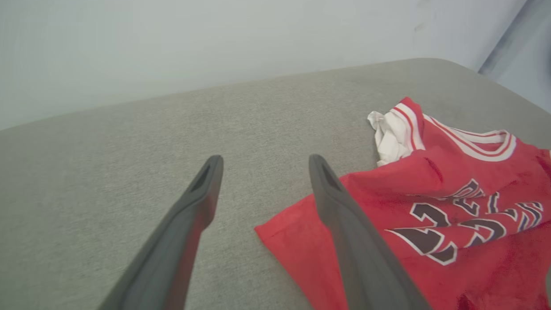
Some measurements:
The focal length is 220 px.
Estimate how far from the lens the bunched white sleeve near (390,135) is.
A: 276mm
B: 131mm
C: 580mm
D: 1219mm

A

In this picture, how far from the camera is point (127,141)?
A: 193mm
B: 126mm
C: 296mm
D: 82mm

C

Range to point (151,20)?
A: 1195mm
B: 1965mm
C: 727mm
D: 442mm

D

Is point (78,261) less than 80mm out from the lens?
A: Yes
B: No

B

